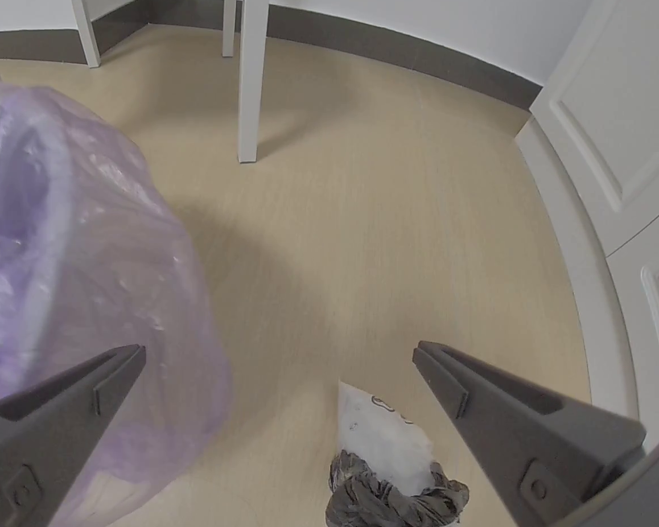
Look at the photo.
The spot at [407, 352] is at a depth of 0.343 m.
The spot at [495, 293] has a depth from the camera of 0.413 m.
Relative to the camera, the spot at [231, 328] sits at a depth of 0.304 m.
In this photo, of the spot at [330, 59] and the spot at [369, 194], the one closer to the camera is the spot at [369, 194].
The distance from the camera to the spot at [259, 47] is 0.260 m.
